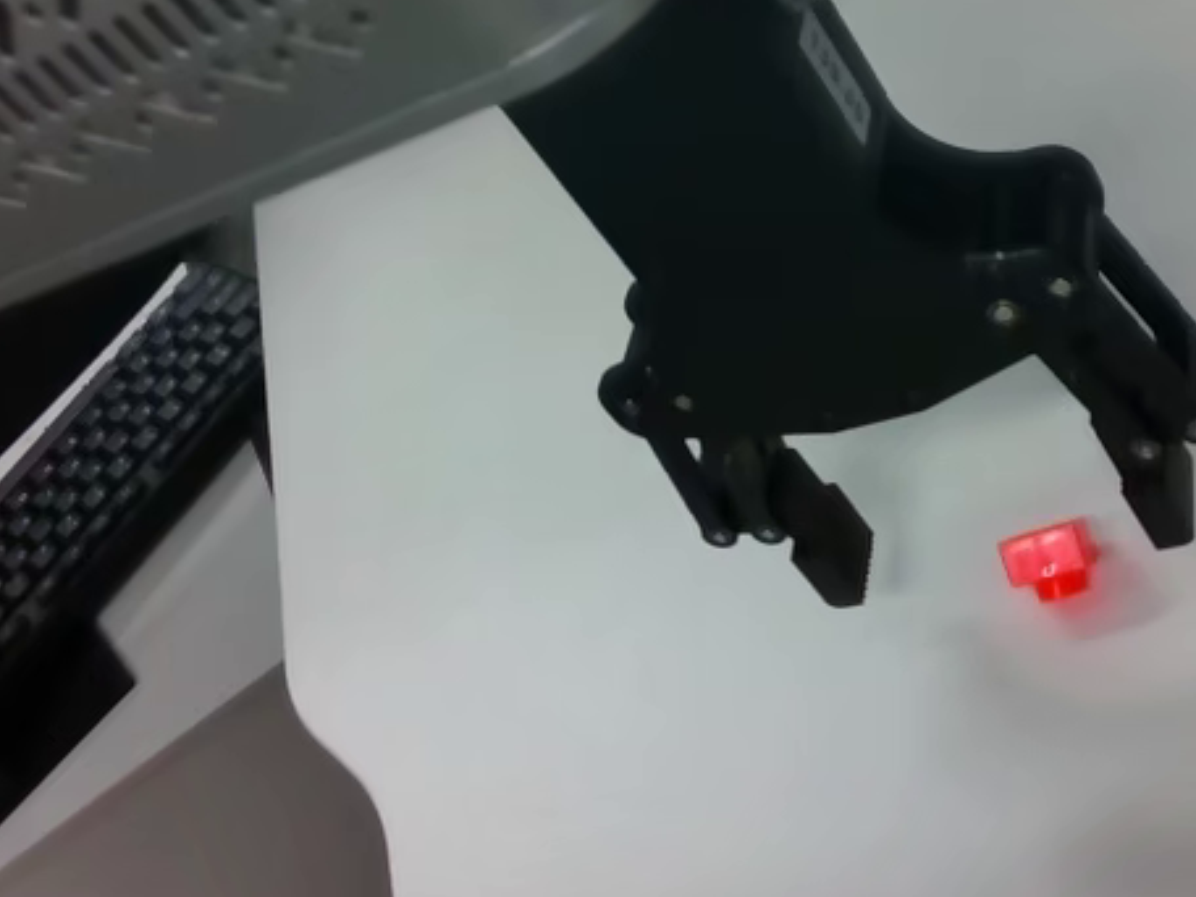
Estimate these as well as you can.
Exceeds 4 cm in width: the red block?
no
